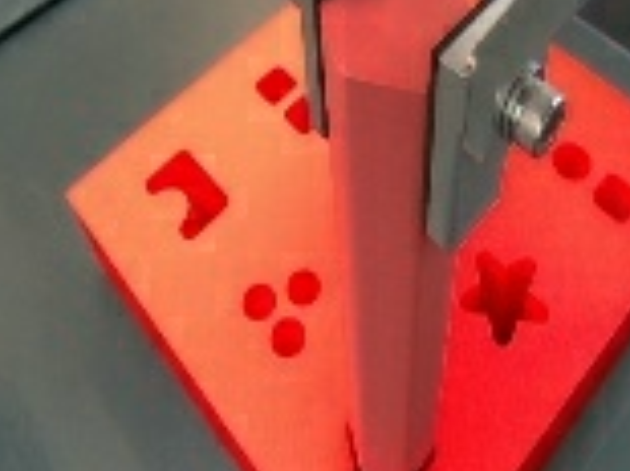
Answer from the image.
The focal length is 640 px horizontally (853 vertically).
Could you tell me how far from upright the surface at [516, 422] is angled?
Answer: 89 deg
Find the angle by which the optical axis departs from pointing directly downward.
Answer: 40 deg
